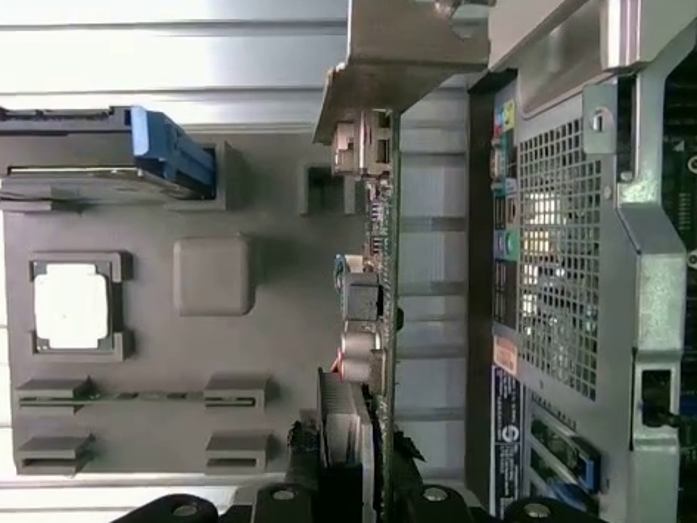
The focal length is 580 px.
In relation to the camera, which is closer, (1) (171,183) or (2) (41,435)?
(1) (171,183)

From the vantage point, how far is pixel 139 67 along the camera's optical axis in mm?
349

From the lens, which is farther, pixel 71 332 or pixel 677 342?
pixel 71 332

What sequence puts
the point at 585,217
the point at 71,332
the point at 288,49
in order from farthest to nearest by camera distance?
1. the point at 288,49
2. the point at 71,332
3. the point at 585,217

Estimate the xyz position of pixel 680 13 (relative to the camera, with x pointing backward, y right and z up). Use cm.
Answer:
(-19.5, 10.9, 8.1)

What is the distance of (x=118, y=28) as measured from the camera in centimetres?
34.7

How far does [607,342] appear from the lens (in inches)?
8.48

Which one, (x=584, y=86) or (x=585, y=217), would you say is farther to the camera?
(x=585, y=217)

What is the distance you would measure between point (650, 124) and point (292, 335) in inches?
8.79

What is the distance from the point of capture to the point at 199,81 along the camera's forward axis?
1.151 ft

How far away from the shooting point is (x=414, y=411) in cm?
36.7

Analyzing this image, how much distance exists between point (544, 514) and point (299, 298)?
262 millimetres

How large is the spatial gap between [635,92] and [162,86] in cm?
26.1

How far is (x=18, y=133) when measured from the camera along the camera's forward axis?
19.4 centimetres

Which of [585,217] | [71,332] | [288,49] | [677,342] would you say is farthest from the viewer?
[288,49]

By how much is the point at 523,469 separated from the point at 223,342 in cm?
19.7

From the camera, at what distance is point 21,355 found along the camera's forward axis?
0.341 m

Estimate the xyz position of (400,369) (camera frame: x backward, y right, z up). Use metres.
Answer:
(-0.365, 0.032, -0.068)

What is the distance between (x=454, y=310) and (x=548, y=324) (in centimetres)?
10.0

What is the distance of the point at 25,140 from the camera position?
0.194 m

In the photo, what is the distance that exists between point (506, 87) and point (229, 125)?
6.41 inches

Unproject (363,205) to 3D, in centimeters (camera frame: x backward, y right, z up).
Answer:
(-34.9, 0.8, 3.3)

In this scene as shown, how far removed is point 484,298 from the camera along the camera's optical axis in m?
0.349
